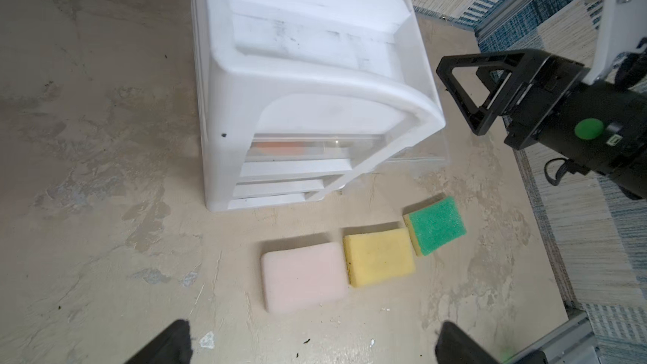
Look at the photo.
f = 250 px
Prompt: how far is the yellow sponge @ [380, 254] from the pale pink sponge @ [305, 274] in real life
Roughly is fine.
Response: Close to 12 cm.

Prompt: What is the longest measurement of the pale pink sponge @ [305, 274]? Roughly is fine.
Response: close to 12 cm

